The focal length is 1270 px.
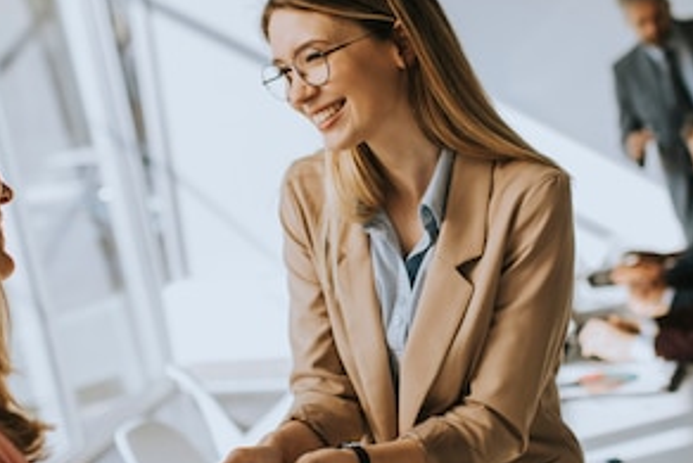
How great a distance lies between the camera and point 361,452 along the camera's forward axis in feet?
5.10

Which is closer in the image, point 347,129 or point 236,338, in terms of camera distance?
point 347,129

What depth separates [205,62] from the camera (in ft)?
24.6

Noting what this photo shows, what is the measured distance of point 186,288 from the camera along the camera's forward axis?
234 inches

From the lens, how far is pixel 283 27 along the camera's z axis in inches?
65.0

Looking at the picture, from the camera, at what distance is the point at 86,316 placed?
6918 mm

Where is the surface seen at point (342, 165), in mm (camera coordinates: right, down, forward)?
(-5, -91, 1740)

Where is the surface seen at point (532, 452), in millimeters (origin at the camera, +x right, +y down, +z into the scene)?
(240, 285, 1628)

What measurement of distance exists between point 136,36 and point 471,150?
20.1 feet

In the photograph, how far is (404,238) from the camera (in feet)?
5.72

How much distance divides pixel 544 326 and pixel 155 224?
617 cm

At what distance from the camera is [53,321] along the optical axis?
6262mm

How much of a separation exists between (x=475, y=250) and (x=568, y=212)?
13cm

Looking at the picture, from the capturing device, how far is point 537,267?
1.61 m

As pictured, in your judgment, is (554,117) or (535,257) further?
(554,117)

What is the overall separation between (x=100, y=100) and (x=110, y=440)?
6.26 ft

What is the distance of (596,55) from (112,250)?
2890 millimetres

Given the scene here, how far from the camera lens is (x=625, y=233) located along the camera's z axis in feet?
22.6

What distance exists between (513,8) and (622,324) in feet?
11.1

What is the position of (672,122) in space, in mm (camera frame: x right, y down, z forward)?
(1669, -558, 6442)

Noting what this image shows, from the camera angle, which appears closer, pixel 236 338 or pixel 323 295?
pixel 323 295
